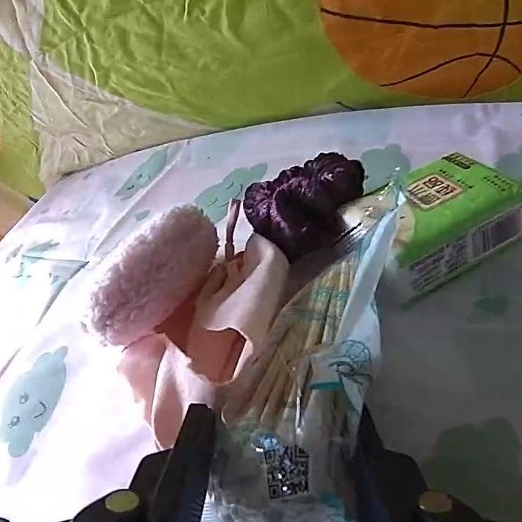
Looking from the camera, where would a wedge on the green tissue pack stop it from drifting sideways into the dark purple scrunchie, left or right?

Left.

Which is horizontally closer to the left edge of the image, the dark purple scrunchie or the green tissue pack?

The dark purple scrunchie.

